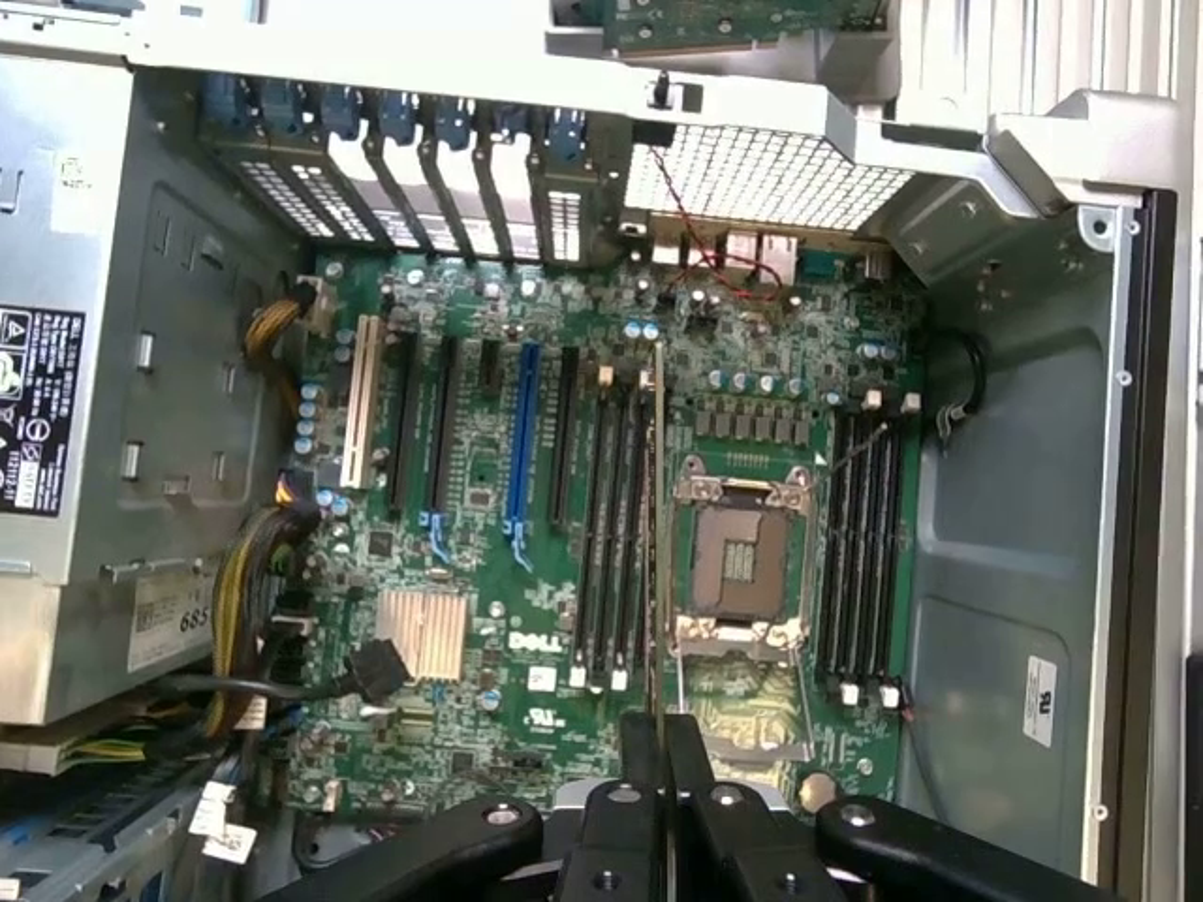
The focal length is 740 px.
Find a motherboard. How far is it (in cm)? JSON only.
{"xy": [508, 639], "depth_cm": 37.5}
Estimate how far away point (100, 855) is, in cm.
26.3
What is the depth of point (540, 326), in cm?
38.4
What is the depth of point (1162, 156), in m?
0.240
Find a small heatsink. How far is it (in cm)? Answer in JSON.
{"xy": [423, 628], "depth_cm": 36.3}
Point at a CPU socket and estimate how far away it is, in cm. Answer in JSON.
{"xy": [734, 555], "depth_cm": 38.0}
